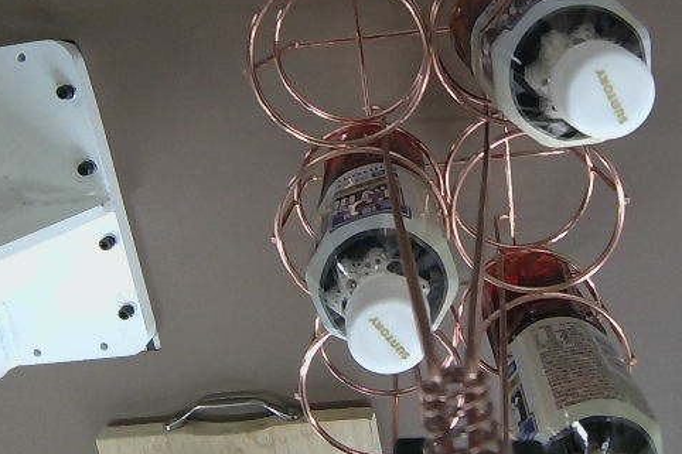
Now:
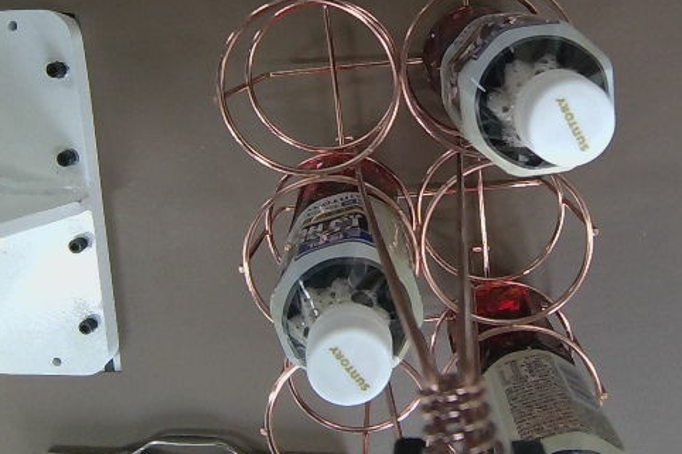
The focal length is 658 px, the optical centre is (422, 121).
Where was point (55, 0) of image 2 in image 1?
[54, 30]
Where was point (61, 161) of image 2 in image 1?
[81, 172]
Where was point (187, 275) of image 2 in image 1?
[206, 259]
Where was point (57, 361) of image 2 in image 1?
[104, 346]
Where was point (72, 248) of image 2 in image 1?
[102, 246]
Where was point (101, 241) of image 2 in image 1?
[126, 237]
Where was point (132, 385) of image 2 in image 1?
[171, 360]
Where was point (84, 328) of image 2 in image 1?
[123, 315]
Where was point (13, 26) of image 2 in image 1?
[22, 57]
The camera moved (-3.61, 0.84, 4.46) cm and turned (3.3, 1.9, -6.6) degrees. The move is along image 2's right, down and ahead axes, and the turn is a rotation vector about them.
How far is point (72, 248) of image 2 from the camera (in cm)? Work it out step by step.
Same point in image 1: (102, 246)
Lens distortion: small
Corrected for the turn = (102, 246) rotated by (-3.3, -1.9, 6.6) degrees = (56, 248)
Parallax in x = 56 - 72 = -16 px
Pixels from centre = 56 - 422 = -366 px
Depth = (focal length * move right - pixels from centre * move ahead) / parallax = (658 * (-3.61) - (-366) * 4.46) / (-16) = (-2375.38 - (-1632.36)) / (-16) = -743.02 / (-16) = 46.4 cm
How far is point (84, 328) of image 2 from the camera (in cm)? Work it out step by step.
Same point in image 1: (123, 315)
Lens distortion: small
Corrected for the turn = (123, 315) rotated by (-3.3, -1.9, 6.6) degrees = (67, 322)
Parallax in x = 67 - 84 = -17 px
Pixels from centre = 67 - 422 = -355 px
Depth = (focal length * move right - pixels from centre * move ahead) / parallax = (658 * (-3.61) - (-355) * 4.46) / (-17) = (-2375.38 - (-1583.3)) / (-17) = -792.08 / (-17) = 46.6 cm
